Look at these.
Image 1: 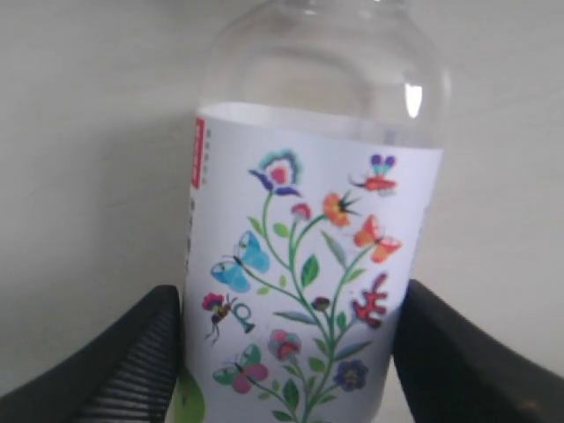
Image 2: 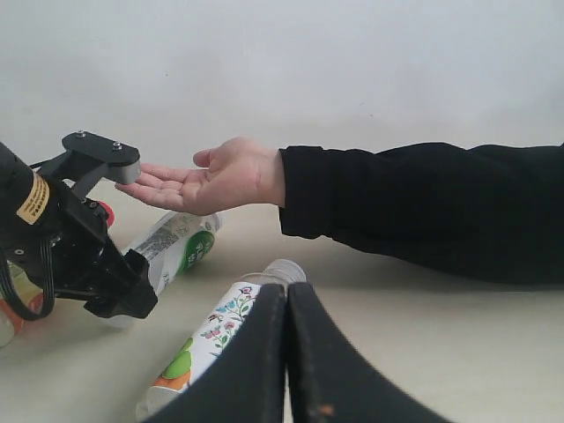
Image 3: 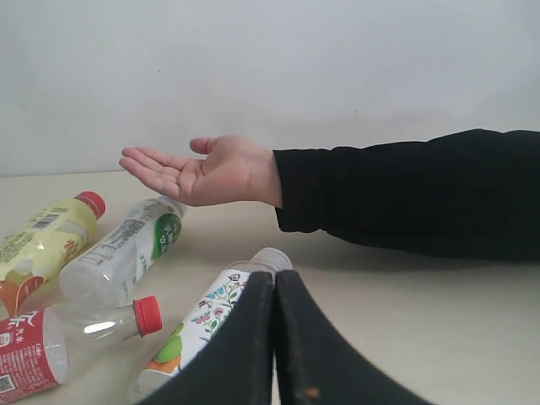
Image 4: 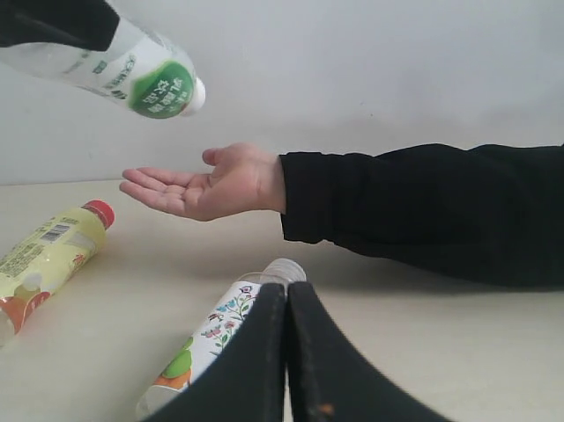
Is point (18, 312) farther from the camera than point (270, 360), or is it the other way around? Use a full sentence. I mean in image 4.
Of point (18, 312) and point (270, 360), the more distant from the viewpoint is point (18, 312).
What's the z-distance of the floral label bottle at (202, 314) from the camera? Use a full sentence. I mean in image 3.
The estimated depth of the floral label bottle at (202, 314) from the camera is 12.6 inches.
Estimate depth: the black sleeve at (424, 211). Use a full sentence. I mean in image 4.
The black sleeve at (424, 211) sits 14.9 inches from the camera.
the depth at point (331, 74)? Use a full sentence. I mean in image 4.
The estimated depth of point (331, 74) from the camera is 25.2 inches.
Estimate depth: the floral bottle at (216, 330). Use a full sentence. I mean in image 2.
From where the picture was taken, the floral bottle at (216, 330) is about 12.5 inches away.
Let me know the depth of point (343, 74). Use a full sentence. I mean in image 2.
Point (343, 74) lies at roughly 25.2 inches from the camera.
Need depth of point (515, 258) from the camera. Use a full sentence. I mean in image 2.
The scene depth at point (515, 258) is 15.3 inches.
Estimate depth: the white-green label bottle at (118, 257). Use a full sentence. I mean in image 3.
The white-green label bottle at (118, 257) is at a depth of 15.3 inches.
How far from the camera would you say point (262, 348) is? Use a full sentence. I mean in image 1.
Measured from the camera, point (262, 348) is 3.3 inches away.
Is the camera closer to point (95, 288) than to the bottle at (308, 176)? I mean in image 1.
no
